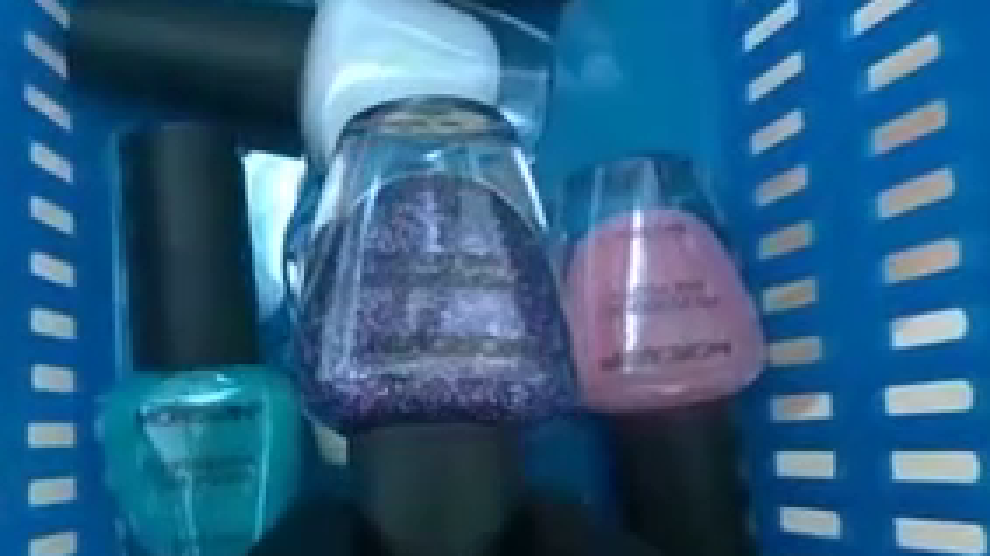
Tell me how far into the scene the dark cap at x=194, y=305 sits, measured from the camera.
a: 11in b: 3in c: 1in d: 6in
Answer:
d
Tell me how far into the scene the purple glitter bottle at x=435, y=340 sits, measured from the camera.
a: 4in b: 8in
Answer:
a
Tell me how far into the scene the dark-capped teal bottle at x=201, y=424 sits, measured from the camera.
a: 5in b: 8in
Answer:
a
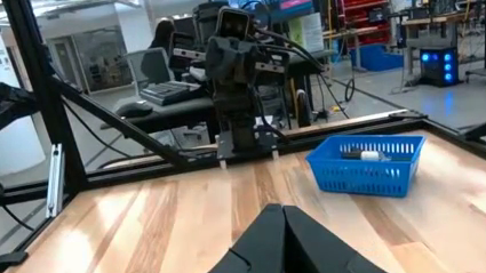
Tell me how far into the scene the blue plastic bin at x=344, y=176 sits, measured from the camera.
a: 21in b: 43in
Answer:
a
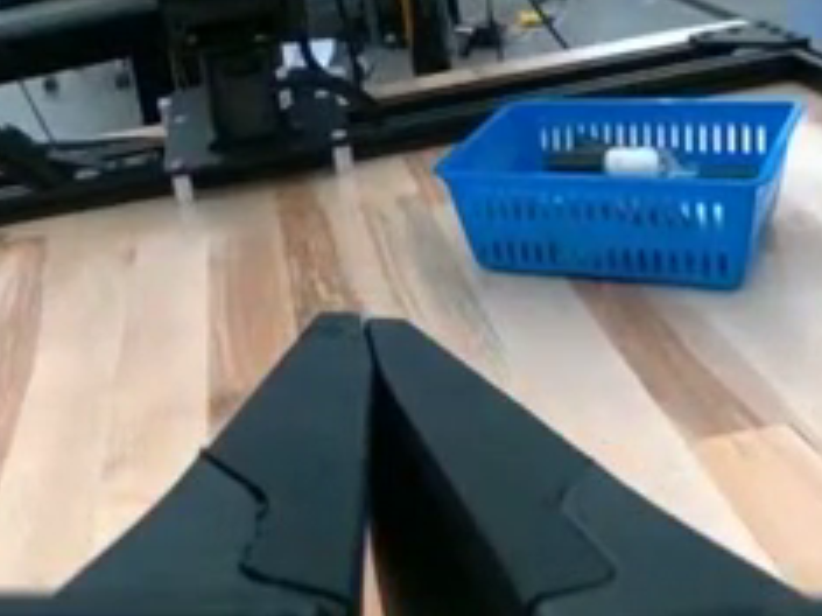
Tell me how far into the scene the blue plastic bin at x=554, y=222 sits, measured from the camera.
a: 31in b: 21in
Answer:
b
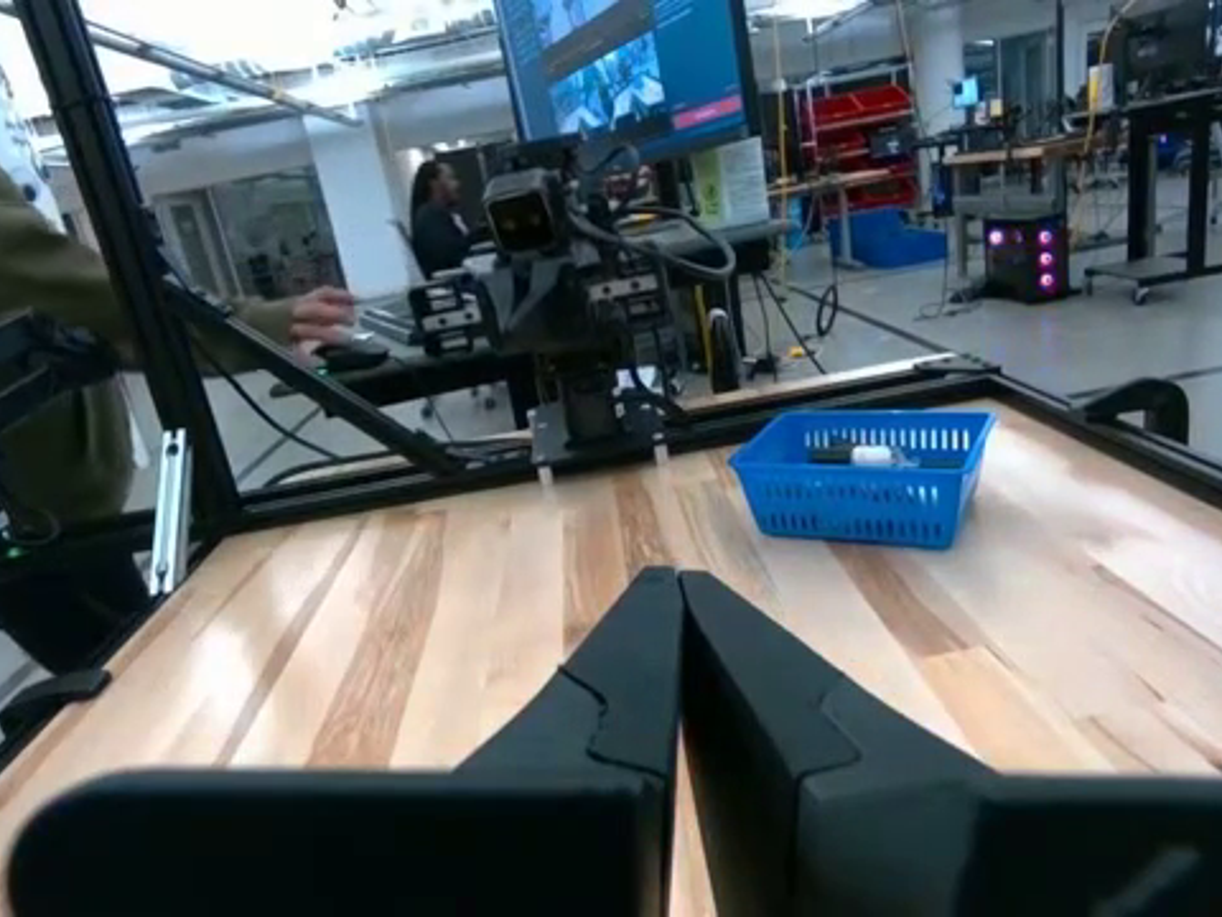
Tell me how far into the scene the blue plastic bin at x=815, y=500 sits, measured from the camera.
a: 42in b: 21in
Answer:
b
